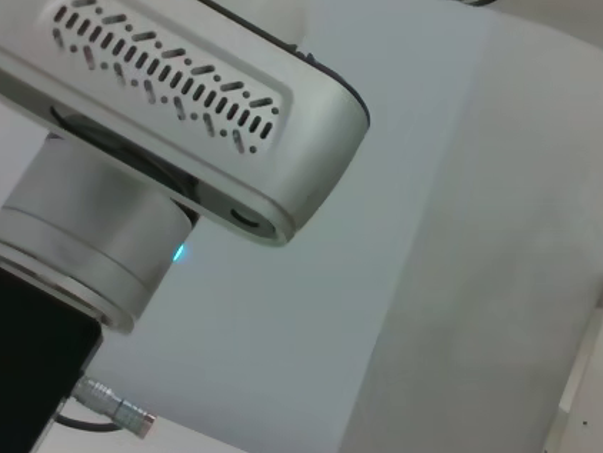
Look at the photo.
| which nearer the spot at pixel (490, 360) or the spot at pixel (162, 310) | The spot at pixel (162, 310). |
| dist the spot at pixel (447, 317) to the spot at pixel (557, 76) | 0.53 m. |
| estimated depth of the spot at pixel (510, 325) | 1.81 m. |
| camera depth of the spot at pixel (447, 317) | 1.77 m. |
